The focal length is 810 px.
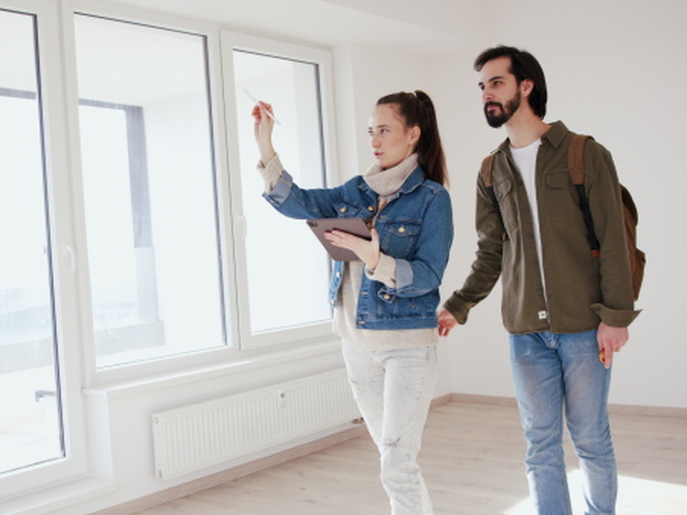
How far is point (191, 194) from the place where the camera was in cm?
404

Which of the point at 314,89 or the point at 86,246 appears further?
the point at 314,89

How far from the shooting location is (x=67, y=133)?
343cm

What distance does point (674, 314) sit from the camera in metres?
4.69

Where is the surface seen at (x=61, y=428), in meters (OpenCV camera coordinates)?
(-1.20, 0.73, 3.38)

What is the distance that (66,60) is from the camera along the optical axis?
11.3ft

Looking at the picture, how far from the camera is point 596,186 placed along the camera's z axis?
2.11 meters

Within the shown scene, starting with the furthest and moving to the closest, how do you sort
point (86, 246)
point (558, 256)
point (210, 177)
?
point (210, 177)
point (86, 246)
point (558, 256)

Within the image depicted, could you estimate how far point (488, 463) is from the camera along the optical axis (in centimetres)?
389

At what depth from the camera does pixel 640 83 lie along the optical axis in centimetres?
474

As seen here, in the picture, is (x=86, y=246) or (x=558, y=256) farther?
(x=86, y=246)

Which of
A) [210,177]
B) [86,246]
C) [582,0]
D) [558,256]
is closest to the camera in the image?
[558,256]

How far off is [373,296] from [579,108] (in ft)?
10.7

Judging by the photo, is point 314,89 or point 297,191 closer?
point 297,191

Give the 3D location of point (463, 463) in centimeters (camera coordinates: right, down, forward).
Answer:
(58, 99, 390)

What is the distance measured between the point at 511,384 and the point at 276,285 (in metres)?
1.83

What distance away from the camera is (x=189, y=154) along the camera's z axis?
13.3 feet

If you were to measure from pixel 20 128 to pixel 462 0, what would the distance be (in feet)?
9.72

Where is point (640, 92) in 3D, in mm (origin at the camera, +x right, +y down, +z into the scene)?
(1713, -955, 4745)

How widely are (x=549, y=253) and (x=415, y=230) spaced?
36 cm

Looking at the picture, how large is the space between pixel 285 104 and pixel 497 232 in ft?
8.39

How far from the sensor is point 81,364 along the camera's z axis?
3443mm

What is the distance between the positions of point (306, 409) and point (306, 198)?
6.88ft
